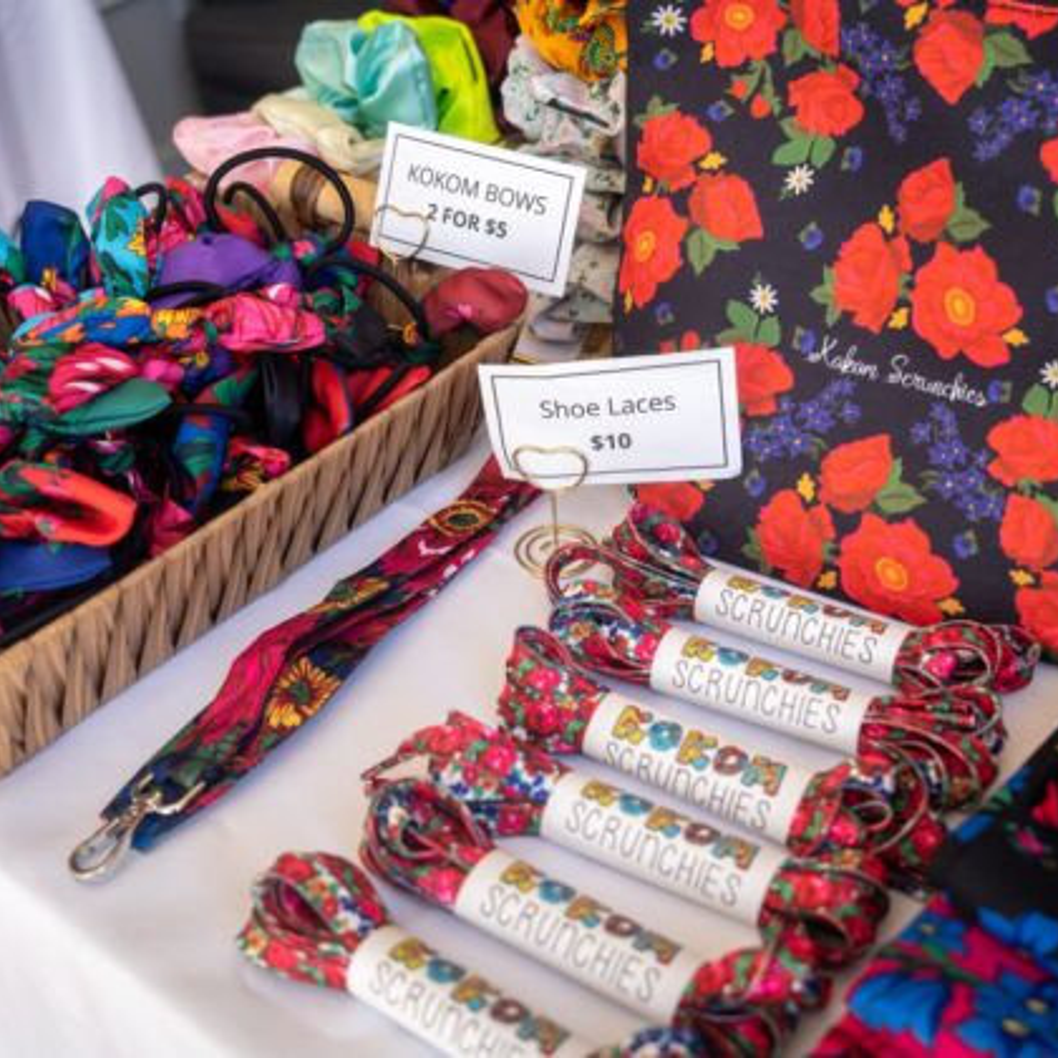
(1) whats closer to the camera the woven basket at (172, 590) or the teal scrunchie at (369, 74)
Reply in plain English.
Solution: Of the woven basket at (172, 590) and the teal scrunchie at (369, 74), the lower depth value goes to the woven basket.
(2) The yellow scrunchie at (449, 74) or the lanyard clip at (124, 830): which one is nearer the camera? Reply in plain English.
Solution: Of the lanyard clip at (124, 830) and the yellow scrunchie at (449, 74), the one nearer the lens is the lanyard clip.
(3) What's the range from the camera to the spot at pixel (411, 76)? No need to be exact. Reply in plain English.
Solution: The spot at pixel (411, 76) has a depth from the camera of 36 in.
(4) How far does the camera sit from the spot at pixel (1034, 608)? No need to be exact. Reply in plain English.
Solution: Measured from the camera, the spot at pixel (1034, 608) is 26 in away.
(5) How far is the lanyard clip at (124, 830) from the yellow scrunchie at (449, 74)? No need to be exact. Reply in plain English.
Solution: Between the lanyard clip at (124, 830) and the yellow scrunchie at (449, 74), the distance is 19 in.
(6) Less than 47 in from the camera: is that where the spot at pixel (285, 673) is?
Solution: Yes
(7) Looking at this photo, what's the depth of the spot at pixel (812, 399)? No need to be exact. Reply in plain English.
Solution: From the lens, the spot at pixel (812, 399) is about 28 in away.
